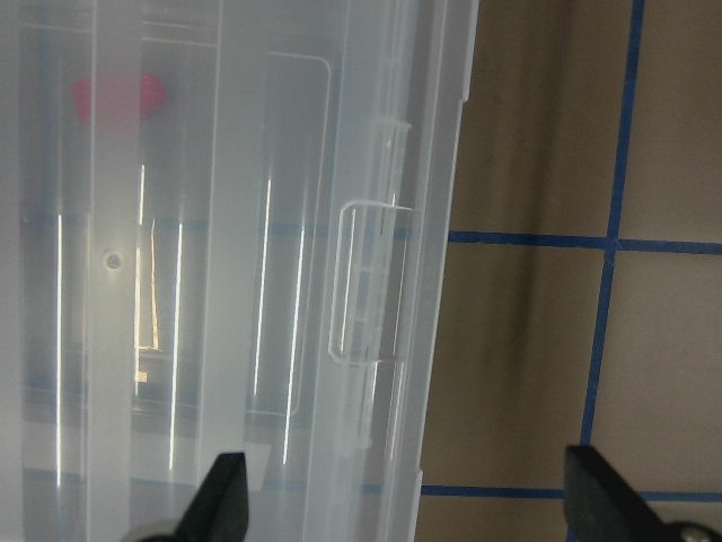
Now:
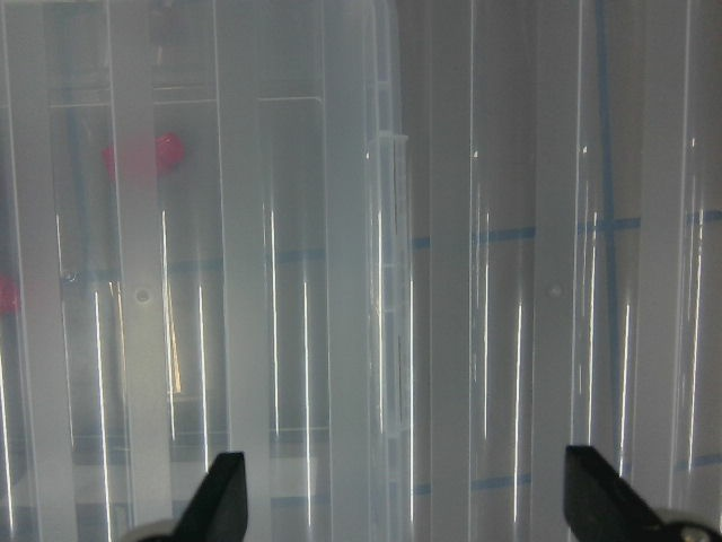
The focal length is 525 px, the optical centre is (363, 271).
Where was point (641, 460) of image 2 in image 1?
hidden
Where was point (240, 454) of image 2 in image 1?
on the gripper
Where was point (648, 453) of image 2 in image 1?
hidden
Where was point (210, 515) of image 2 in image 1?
on the gripper
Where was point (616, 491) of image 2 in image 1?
on the gripper
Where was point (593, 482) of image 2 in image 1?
on the gripper
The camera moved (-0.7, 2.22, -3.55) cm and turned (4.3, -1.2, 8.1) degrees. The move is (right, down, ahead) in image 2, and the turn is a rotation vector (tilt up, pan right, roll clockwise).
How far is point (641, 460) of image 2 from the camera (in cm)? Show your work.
Match in image 1: hidden, so can't triangulate
Depth by eye ≈ 32.4 cm
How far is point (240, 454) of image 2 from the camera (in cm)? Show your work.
Match in image 1: it moves with the camera, so can't triangulate
Depth by eye ≈ 14.3 cm
